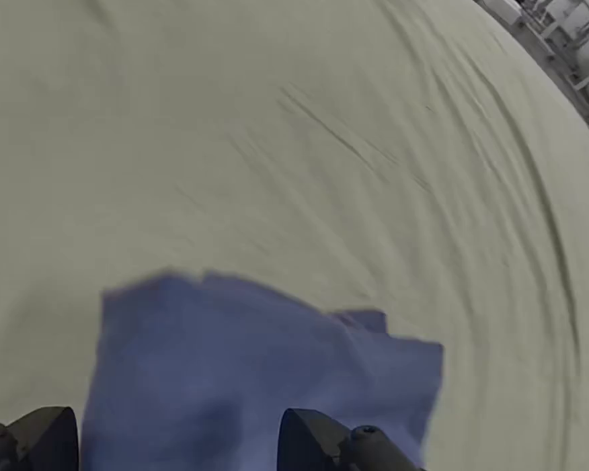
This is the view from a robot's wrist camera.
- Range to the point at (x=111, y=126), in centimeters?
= 22.0
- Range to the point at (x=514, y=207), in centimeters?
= 44.5
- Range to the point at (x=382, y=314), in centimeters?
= 28.5
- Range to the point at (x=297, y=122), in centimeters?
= 31.9
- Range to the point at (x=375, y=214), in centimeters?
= 32.0
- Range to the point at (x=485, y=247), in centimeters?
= 38.1
